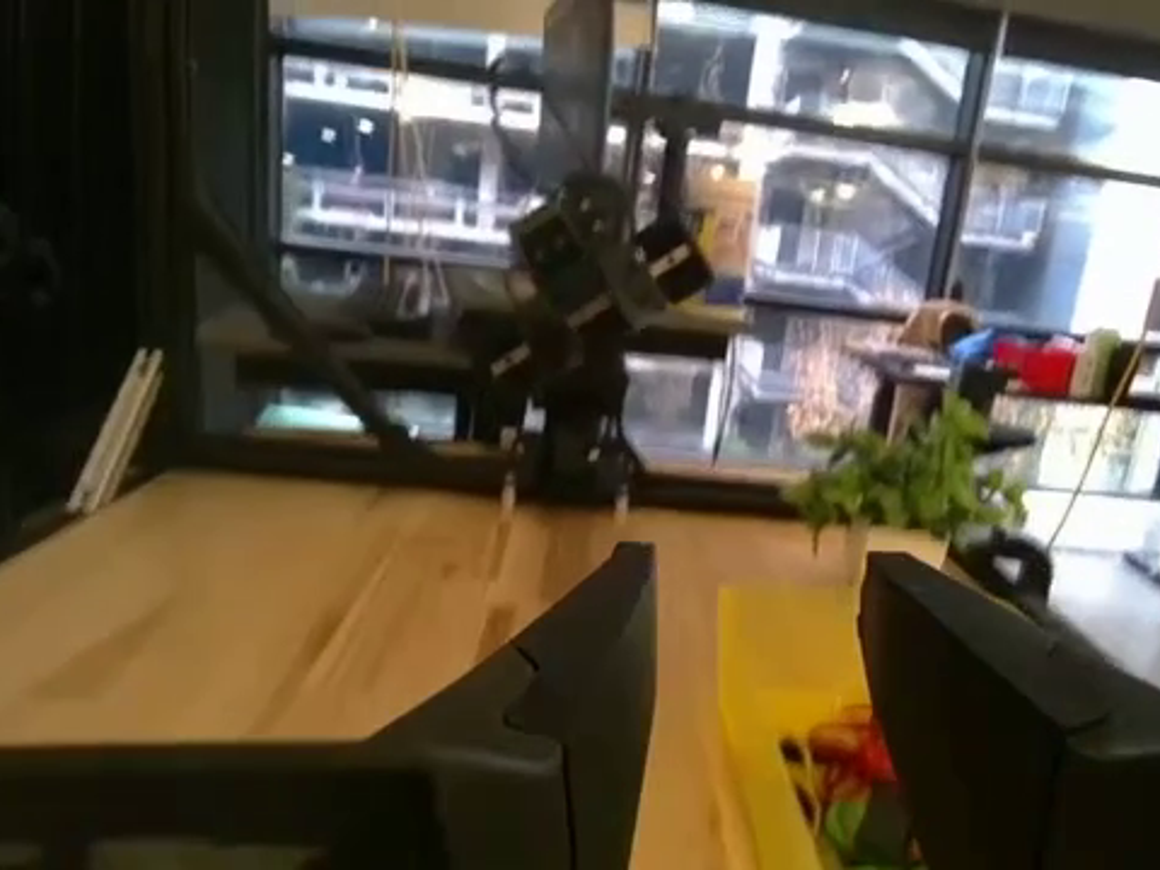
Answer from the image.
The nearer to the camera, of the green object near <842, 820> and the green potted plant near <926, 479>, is the green object.
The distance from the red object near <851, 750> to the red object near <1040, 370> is two hundred thirty-six centimetres.
